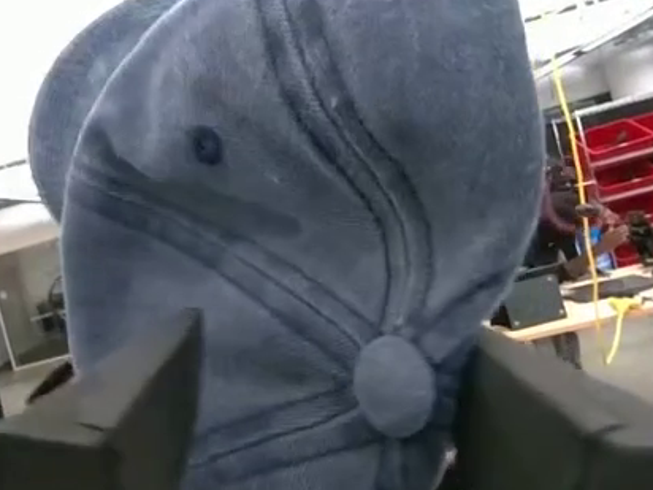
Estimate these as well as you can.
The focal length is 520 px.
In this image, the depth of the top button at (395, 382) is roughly 9.2 centimeters.
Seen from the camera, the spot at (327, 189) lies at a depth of 9.8 centimeters.
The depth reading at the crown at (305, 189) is 9.9 centimeters.
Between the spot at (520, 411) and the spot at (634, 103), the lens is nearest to the spot at (520, 411).
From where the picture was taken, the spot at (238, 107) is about 9.5 centimeters away.
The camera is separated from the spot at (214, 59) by 9.4 centimeters.
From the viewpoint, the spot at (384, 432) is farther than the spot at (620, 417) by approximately 2.7 centimeters.
